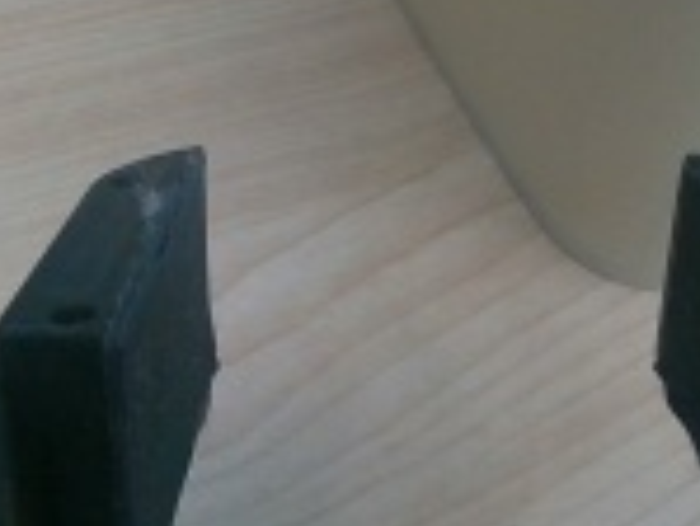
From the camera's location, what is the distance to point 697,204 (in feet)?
0.32

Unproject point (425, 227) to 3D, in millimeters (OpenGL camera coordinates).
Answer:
(14, 7, -195)

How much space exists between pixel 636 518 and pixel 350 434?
48 mm

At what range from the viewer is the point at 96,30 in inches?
8.51

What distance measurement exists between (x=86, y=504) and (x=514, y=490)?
10.4 centimetres

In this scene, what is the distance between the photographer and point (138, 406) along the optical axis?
0.08 metres

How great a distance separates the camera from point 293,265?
18.8cm

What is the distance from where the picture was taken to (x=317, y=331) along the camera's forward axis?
0.18 m

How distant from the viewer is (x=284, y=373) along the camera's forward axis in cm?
17.7

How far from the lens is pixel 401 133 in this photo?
0.21 m

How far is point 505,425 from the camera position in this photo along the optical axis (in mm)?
174

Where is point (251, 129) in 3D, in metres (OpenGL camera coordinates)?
(-0.020, 0.027, -0.204)

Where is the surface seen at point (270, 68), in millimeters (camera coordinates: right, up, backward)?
(-17, 41, -213)

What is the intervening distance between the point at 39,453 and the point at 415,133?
0.464 feet

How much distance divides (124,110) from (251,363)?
0.06 metres

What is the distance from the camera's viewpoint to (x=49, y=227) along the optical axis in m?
0.19

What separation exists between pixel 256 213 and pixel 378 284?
27 millimetres
